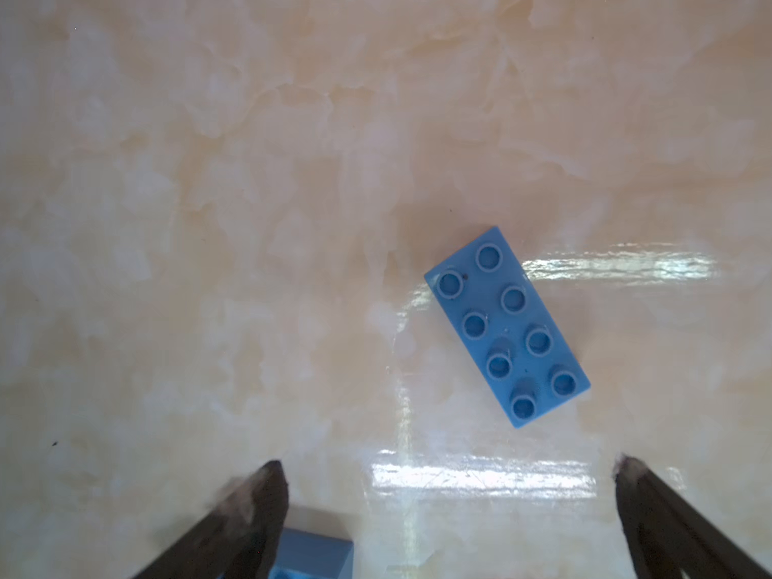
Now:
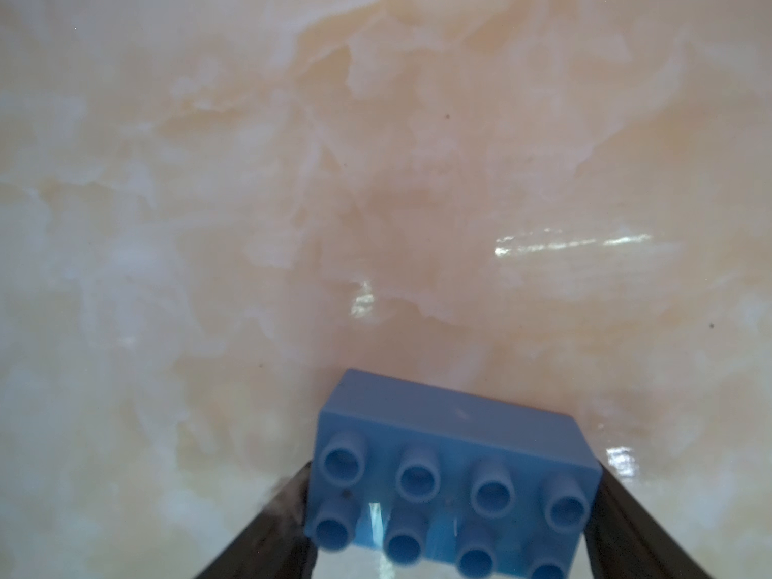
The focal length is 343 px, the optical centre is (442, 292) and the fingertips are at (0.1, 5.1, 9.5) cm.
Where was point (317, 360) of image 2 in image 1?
[489, 206]
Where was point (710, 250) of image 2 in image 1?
out of view
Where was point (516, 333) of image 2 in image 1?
[631, 187]
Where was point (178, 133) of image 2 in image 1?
[419, 54]
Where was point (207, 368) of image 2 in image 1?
[414, 212]
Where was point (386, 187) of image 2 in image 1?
[547, 86]
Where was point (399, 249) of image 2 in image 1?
[553, 127]
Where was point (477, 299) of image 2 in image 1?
[605, 161]
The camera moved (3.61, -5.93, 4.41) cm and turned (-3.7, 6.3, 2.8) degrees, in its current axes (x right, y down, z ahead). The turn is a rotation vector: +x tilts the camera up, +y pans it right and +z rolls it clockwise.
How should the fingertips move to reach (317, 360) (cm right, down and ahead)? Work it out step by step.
Same point in image 1: (489, 206)
Lens distortion: small
Without the rotation = (489, 206) rotated by (3.7, -6.3, -2.8) degrees = (447, 182)
Shift in y = 182 - 360 = -178 px
Pixels from centre = 182 - 292 = -110 px
Depth = (focal length * move down - pixels from centre * move ahead) / shift = (343 * (-5.93) - (-110) * 4.41) / (-178) = (-2033.99 - (-485.1)) / (-178) = -1548.89 / (-178) = 8.7 cm
Right of the camera = (x - centre x) * depth / focal length = (317 - 442) * 8.7 / 343 = -3.2 cm
Down from the camera = (y - centre y) * depth / focal length = (360 - 292) * 8.7 / 343 = 1.7 cm
From the fingertips = (right, down, depth) - fingertips = (-3.2, 1.7, 8.7) - (0.1, 5.1, 9.5) = (-3.3, -3.4, -0.8) cm
Between the fingers? no
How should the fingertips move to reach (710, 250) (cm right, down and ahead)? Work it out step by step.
Same point in image 1: out of view, so can't triangulate
Depth ~ 8.6 cm
Right of the camera = (x - centre x) * depth / focal length = (710 - 442) * 8.6 / 343 = 6.7 cm
Down from the camera = (y - centre y) * depth / focal length = (250 - 292) * 8.6 / 343 = -1.1 cm
From the fingertips = (right, down, depth) - fingertips = (6.7, -1.1, 8.6) - (0.1, 5.1, 9.5) = (6.6, -6.2, -0.9) cm
Between the fingers? no
